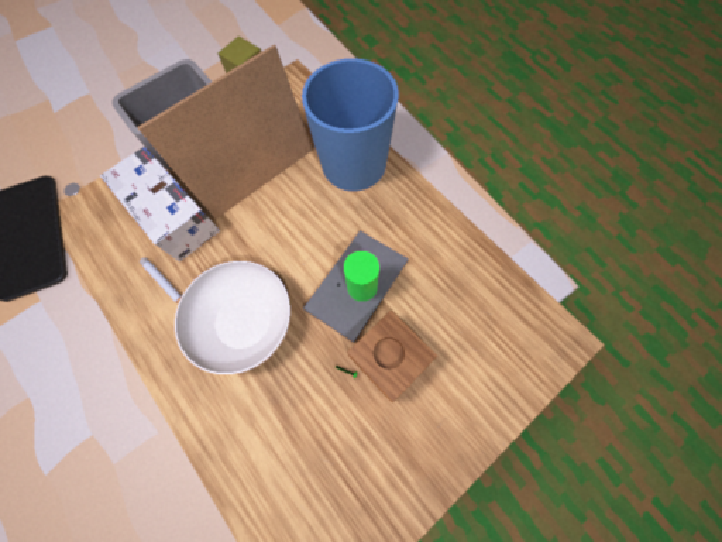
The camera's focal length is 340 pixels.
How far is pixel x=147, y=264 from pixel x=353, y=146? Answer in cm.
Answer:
about 27.8 cm
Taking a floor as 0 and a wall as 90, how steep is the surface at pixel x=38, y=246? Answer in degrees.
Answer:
about 0°
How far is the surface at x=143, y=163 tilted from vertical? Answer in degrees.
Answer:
about 90°
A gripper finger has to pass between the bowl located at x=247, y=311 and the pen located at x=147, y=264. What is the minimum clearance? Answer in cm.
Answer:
about 1.9 cm
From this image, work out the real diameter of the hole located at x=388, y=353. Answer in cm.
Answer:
about 3.1 cm
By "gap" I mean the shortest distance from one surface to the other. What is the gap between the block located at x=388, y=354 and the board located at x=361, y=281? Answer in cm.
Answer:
about 0.7 cm
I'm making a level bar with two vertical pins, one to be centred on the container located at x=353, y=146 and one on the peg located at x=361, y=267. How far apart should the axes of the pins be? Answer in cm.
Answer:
about 17.7 cm
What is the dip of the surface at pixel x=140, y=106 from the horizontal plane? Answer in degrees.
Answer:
about 90°
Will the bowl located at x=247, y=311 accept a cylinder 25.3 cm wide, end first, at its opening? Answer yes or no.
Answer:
no
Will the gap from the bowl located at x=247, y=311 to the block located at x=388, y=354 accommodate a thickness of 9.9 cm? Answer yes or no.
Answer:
no
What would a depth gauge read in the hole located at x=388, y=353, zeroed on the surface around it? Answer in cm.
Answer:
about 1.0 cm
